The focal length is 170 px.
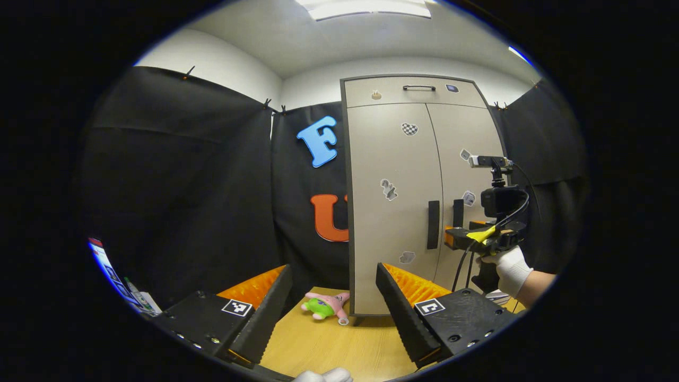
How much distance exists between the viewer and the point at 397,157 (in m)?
0.43

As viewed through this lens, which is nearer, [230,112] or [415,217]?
[415,217]

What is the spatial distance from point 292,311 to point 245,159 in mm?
891

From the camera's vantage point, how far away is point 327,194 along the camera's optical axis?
0.94m

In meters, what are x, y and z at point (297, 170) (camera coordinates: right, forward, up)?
(-0.246, 0.975, 0.150)

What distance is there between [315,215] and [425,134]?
2.440ft

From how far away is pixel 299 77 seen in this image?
4.413ft

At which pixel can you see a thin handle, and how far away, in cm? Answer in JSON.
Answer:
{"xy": [419, 86], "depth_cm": 40.0}

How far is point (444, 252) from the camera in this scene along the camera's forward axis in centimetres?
38.9

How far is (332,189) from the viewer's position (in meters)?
0.94

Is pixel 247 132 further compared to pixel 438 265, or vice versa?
pixel 247 132

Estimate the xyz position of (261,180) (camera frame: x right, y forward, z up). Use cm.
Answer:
(-42.2, 85.0, 7.4)

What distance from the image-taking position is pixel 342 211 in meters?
0.92

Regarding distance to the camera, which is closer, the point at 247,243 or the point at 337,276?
the point at 247,243

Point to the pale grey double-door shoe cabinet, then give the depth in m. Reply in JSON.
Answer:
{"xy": [392, 212], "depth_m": 0.430}

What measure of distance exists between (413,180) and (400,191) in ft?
0.16

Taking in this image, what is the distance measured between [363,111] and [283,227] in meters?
0.84

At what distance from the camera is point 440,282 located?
0.39 meters

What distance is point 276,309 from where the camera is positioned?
3.36 inches
